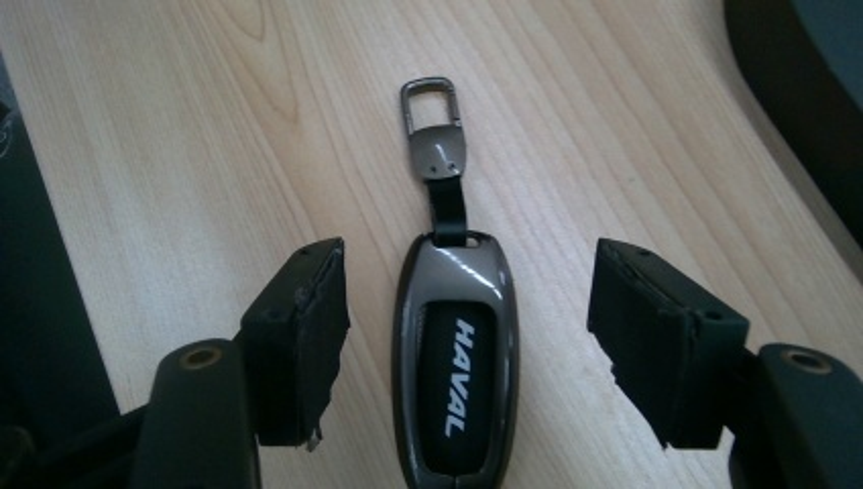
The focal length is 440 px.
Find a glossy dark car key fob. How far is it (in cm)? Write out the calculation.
Location: (456, 316)
Opposite edges: (401, 282), (511, 282)
Size in the image = 511 − 401 = 110 px
True size ≈ 3.6 cm
Depth = focal length × true size / size in the image = 440 × 3.6 / 110 = 14.4 cm
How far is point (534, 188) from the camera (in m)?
0.166
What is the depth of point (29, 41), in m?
0.181
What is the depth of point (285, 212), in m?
0.166
